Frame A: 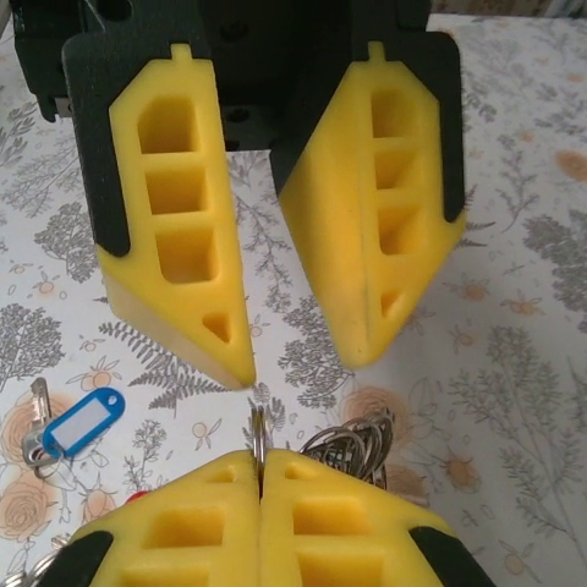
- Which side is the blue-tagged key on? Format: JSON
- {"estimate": "left"}
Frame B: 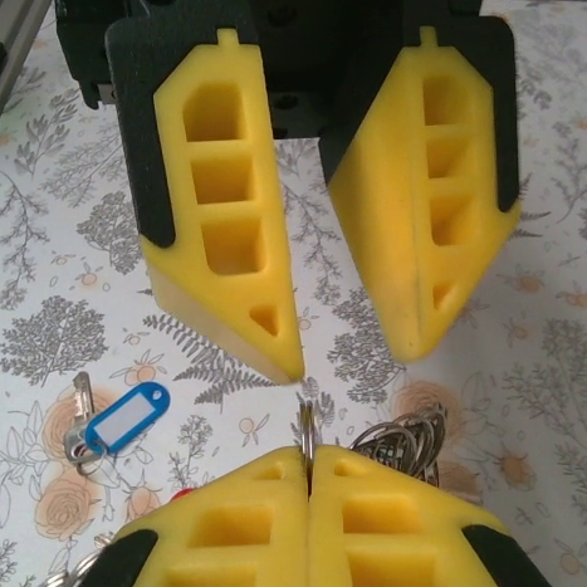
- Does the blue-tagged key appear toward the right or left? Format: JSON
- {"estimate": "left"}
